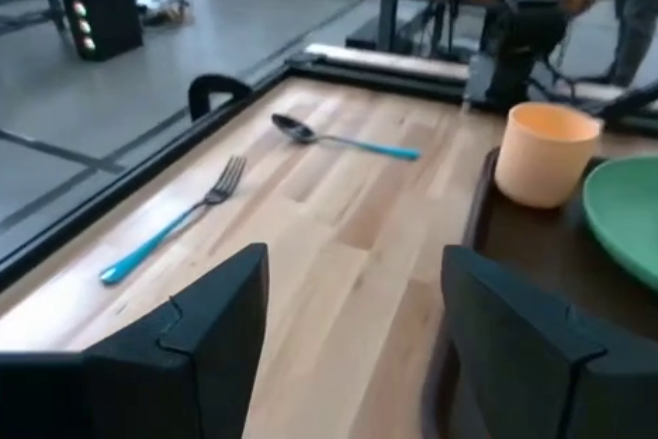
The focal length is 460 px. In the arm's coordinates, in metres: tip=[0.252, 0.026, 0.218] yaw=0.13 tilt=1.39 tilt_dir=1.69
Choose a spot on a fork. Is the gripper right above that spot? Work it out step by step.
Fork: at (151, 246)
Spot straight below the gripper: below the image
Gap right in the image: about -0.167 m
Gap up in the image: about 0.266 m
Image right, in the arm's axes = (cos(yaw), sin(yaw)) = (cos(0.13), sin(0.13)) = (0.992, 0.130)
Image up, in the arm's axes = (-sin(yaw), cos(yaw)) = (-0.130, 0.992)
Move = gap right * image right + gap up * image up = -0.167 * (0.992, 0.130) + 0.266 * (-0.130, 0.992) = (-0.200, 0.242) m
Goal = tip + move = (0.252, 0.026) + (-0.200, 0.242) = (0.052, 0.268) m
Length of the move = sqrt((-0.200)^2 + 0.242^2) = 0.314 m
Lined up (within 0.02 m)? 0.314 >= 0.02, so no
